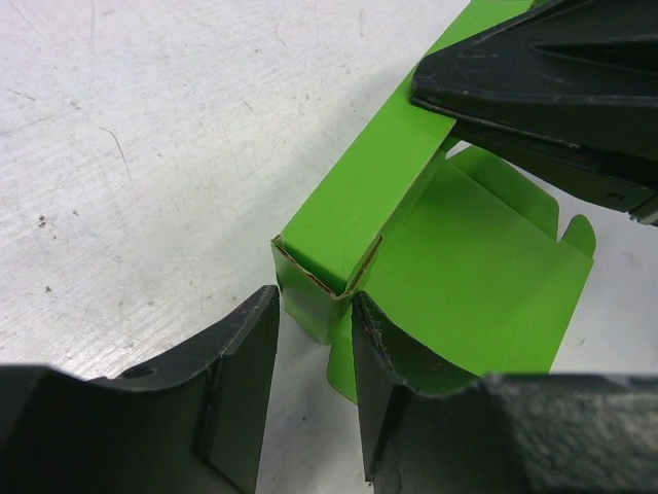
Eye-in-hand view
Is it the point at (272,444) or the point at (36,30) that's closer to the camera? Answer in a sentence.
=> The point at (272,444) sits closer.
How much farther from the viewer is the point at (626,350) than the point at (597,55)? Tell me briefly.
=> 13.5 cm, approximately.
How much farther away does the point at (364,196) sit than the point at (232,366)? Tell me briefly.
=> About 3.6 cm further away.
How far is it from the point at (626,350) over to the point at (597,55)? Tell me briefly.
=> Best guess: 20.8 cm.
